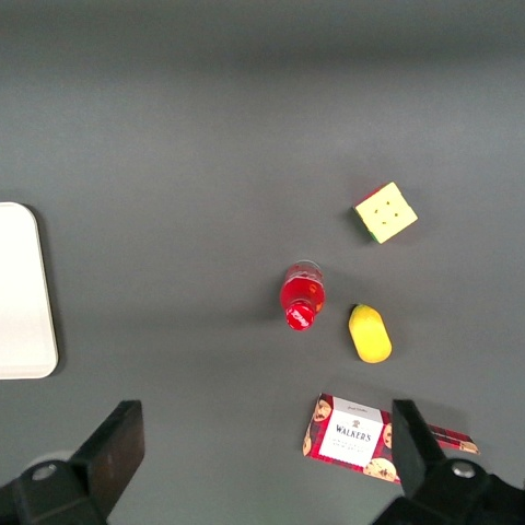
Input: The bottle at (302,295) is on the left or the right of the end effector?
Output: Right.
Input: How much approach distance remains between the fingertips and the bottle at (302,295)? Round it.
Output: Around 12in.
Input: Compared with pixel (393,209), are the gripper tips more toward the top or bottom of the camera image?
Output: Bottom.
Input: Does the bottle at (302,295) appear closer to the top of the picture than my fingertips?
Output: Yes.
